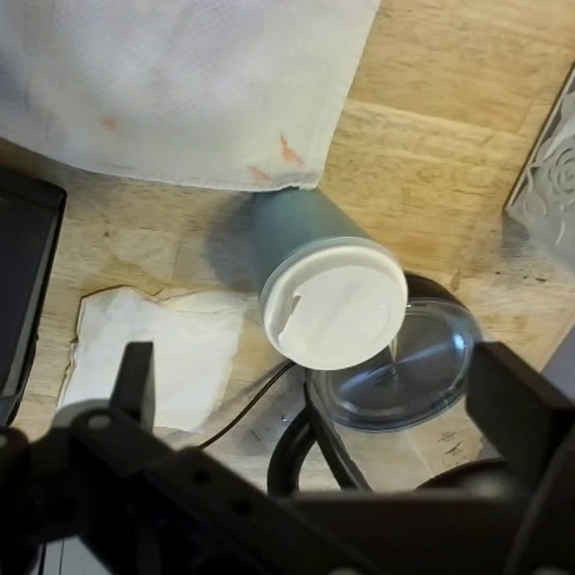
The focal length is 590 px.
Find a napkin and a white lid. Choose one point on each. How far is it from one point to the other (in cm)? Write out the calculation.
Napkin: at (165, 90), depth ~ 39.8 cm
White lid: at (336, 290), depth ~ 33.5 cm
Gap across the image ~ 17.0 cm
Depth gap = 39.8 - 33.5 = 6.3 cm
Straight-line distance = sqrt(gap across the image**2 + depth gap**2) = sqrt(17.0**2 + 6.3**2) = 18.1 cm
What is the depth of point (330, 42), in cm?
39.3
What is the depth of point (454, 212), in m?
0.484
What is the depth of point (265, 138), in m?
0.424
